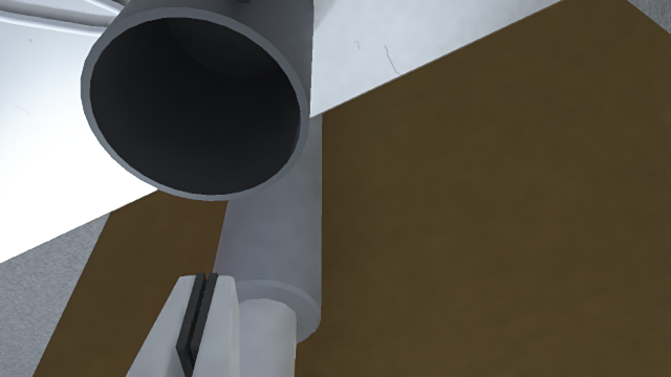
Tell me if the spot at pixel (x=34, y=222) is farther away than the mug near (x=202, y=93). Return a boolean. True
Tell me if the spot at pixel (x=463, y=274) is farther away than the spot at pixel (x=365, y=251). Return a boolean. False
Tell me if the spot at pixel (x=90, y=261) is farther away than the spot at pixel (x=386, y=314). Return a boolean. True
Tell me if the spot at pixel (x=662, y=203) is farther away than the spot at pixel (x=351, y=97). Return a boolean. True
